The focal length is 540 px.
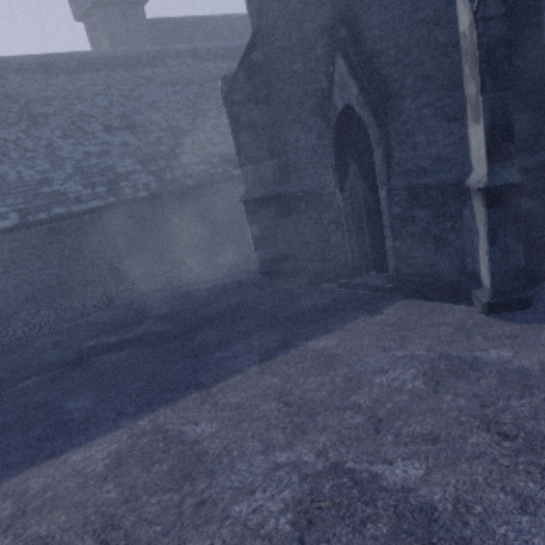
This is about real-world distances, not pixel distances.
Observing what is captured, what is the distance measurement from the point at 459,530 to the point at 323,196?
410 inches

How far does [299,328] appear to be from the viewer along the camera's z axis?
1162 cm

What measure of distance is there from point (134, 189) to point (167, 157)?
8.00 ft

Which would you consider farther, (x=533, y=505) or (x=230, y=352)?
(x=230, y=352)

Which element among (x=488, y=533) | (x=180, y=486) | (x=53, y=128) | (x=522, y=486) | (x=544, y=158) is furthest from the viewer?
(x=53, y=128)

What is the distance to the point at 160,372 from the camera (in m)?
10.8

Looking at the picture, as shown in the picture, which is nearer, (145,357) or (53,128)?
(145,357)

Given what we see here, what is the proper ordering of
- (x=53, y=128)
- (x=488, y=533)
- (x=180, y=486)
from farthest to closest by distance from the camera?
(x=53, y=128)
(x=180, y=486)
(x=488, y=533)

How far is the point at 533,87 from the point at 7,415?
39.1ft

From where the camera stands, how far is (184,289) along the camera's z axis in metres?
18.1

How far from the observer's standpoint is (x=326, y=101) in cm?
1349

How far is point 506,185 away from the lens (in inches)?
360

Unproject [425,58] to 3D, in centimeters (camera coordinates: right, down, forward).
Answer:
(295, -395, 1091)

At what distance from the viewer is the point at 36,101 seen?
79.3ft

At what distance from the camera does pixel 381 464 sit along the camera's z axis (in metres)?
6.00

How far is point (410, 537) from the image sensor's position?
4.71 m

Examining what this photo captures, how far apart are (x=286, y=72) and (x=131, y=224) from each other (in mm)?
9766

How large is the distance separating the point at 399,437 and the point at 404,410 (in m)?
0.71

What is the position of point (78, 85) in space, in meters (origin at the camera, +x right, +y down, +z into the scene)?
(-8.04, -7.59, 25.63)

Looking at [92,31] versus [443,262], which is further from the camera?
[92,31]

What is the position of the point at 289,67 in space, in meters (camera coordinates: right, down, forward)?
(0.50, -4.84, 14.27)

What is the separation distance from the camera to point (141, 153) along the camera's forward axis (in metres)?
23.4

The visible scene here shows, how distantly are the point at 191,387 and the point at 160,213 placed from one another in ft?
44.8
